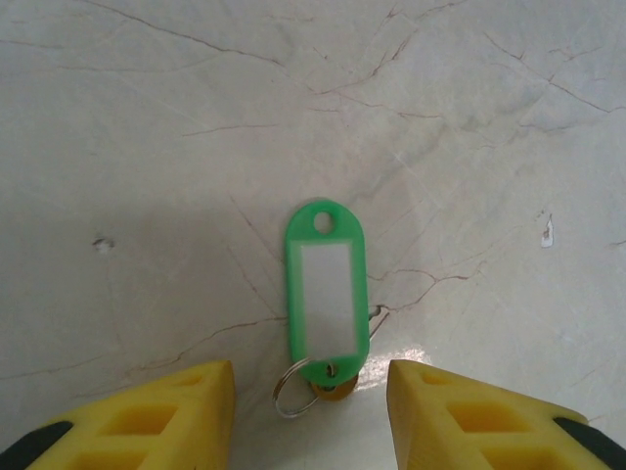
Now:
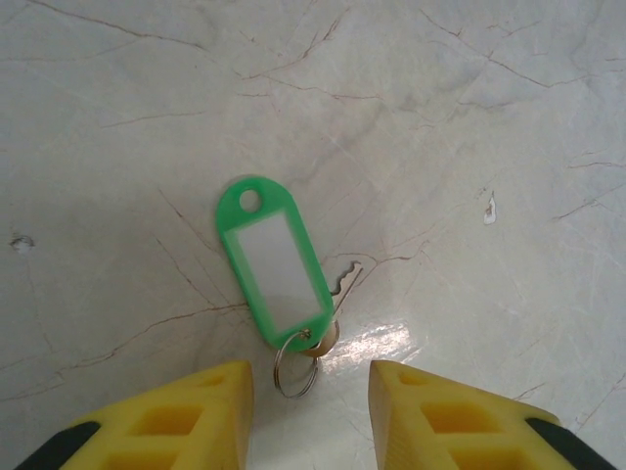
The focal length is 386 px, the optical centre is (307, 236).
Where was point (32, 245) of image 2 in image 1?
[112, 246]
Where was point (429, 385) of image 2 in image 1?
on the gripper
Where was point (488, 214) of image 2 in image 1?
[545, 237]
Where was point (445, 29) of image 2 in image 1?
[508, 52]
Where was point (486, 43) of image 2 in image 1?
[547, 67]
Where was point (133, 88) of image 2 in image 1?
[213, 99]
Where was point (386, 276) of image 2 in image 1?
[444, 295]
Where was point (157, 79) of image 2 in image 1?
[236, 92]
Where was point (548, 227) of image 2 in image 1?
[605, 253]
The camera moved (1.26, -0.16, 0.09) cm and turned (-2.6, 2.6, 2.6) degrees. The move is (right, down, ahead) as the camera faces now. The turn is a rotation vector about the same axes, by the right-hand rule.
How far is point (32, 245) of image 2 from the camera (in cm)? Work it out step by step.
Match in image 1: (112, 246)
Lens distortion: small
With the camera's turn undone = (112, 246) rotated by (2.6, -2.6, -2.6) degrees = (90, 238)
Parallax in x = 90 − 32 = 58 px
Pixels from centre = 90 − 307 = -217 px
Depth = (focal length × move right − pixels from centre × move ahead) / parallax = (386 × 1.26 − (-217) × 0.09) / 58 = (486.36 − (-19.53)) / 58 = 505.89 / 58 = 8.7 cm
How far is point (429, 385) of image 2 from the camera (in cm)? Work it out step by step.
Match in image 1: it moves with the camera, so can't triangulate
Estimated depth ≈ 7.5 cm
